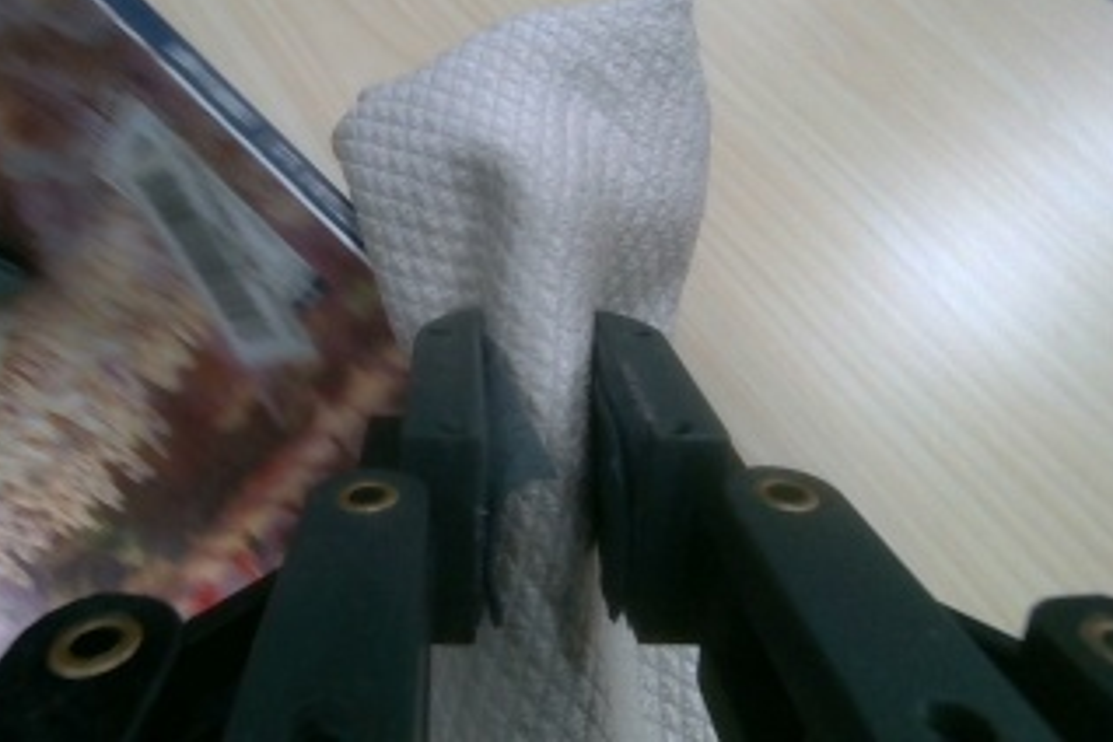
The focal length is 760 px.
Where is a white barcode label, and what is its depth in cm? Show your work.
Pixel: (257, 278)
Edges: (126, 108), (305, 354)
Apparent span = sqrt((305 - 126)^2 + (354 - 108)^2) = 304 px
Real span: about 4.8 cm
Distance = focal length * real span / apparent span = 760 * 4.8 / 304 = 12.0 cm
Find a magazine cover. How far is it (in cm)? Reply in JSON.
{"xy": [64, 446], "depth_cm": 15.7}
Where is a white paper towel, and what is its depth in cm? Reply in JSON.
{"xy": [523, 155], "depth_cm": 9.2}
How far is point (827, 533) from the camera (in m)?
0.063
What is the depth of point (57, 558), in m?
0.158
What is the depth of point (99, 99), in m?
0.115
